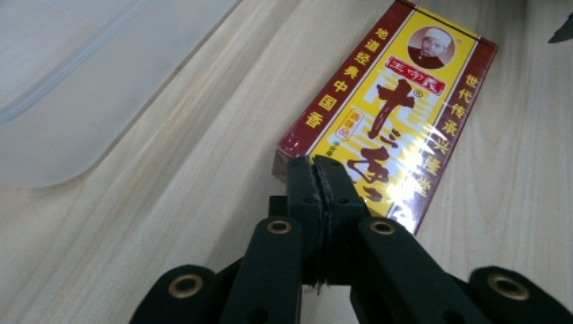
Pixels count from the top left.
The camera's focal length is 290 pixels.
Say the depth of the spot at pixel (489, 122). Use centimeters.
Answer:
Roughly 15.8 centimeters.
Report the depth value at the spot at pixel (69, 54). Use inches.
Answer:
Roughly 5.7 inches.
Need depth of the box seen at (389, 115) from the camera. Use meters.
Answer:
Roughly 0.119 meters.
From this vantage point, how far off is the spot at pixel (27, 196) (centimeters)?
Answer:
Roughly 11.3 centimeters.
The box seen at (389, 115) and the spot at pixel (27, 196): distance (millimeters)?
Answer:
Roughly 146 millimeters.
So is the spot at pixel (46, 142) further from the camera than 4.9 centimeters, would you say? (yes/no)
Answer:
Yes.
